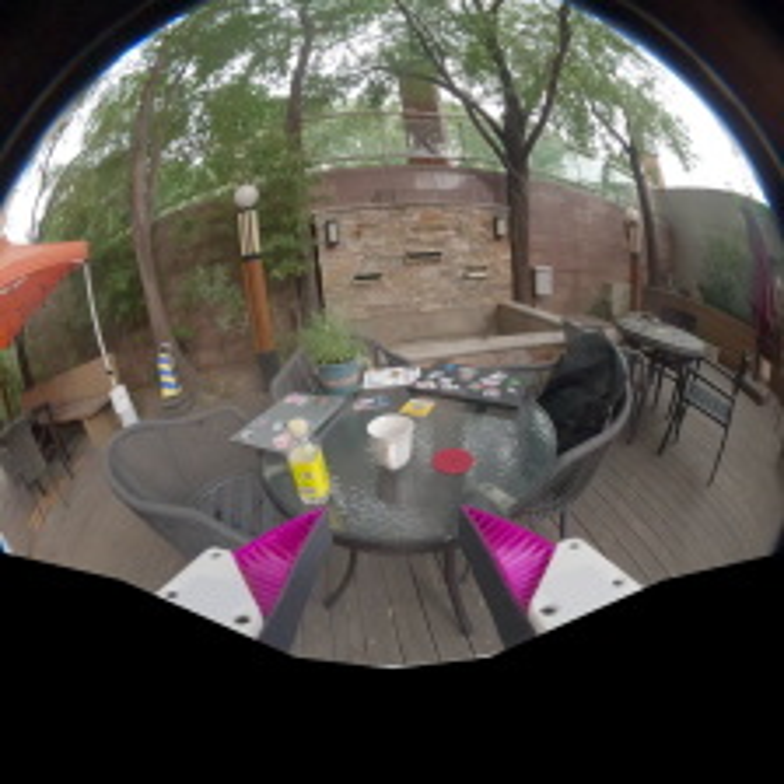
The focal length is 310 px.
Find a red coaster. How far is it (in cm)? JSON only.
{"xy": [446, 460], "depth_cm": 64.9}
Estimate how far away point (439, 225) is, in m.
3.288
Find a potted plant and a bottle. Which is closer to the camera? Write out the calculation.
Potted plant: at (327, 341), depth ≈ 94.0 cm
Bottle: at (306, 460), depth ≈ 51.2 cm
Depths: 51.2 < 94.0
Answer: bottle
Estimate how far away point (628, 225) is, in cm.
355.7
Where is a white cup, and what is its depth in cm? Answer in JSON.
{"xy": [390, 435], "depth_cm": 64.8}
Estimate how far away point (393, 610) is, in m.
0.916
